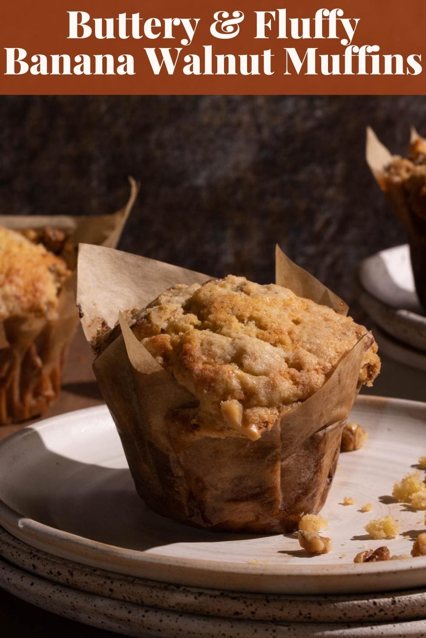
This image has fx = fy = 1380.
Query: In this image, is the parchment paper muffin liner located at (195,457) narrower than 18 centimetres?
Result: Yes.
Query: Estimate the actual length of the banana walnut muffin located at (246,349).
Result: About 7.4 centimetres.
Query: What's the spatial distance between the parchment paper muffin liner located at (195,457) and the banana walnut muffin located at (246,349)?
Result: About 3.1 centimetres.
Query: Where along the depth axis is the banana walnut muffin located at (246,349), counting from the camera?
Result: About 36.1 centimetres.
